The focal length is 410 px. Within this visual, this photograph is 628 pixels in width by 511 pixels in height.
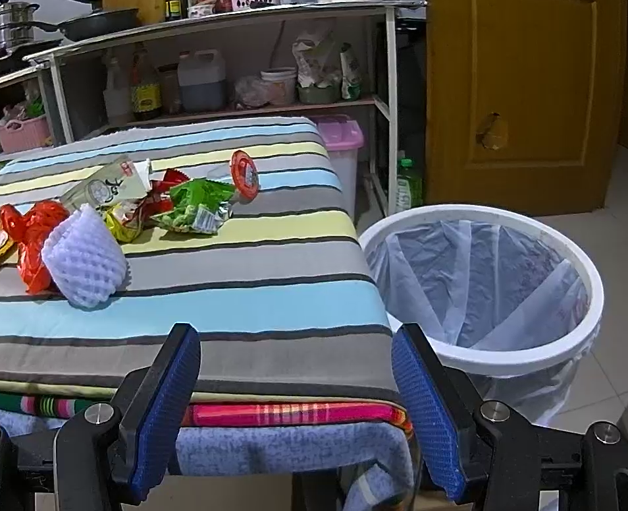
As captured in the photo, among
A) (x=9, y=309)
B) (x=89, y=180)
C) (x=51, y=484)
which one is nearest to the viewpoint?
(x=51, y=484)

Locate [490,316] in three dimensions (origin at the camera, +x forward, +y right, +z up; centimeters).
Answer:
(46.9, 22.0, -7.8)

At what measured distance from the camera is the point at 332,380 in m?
0.194

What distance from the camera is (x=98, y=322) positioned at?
0.237 m

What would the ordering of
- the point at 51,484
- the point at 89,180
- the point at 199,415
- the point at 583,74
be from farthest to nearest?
the point at 583,74, the point at 89,180, the point at 199,415, the point at 51,484

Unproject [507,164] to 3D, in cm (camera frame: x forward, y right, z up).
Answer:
(124.5, 66.4, 29.9)

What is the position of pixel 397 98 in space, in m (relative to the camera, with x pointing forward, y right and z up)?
(1.045, 0.236, 0.429)

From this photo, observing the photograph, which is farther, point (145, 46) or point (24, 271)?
point (145, 46)

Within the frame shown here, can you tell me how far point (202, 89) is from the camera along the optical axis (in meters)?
1.278

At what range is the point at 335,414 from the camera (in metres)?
0.180

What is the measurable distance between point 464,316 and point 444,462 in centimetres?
44.3

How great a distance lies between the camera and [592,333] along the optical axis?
0.848 ft

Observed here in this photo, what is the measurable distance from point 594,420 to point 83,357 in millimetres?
890

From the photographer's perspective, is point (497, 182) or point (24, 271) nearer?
point (24, 271)

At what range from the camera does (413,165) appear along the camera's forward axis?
4.206 ft

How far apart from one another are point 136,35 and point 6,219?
987mm

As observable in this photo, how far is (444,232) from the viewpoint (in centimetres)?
45.0

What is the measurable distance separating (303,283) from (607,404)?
2.704 feet

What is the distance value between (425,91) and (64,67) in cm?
118.0

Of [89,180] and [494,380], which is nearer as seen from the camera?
[494,380]

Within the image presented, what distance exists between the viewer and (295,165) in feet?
1.499

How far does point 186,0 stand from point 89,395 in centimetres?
145.7

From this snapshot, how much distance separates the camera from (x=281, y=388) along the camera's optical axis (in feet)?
0.607
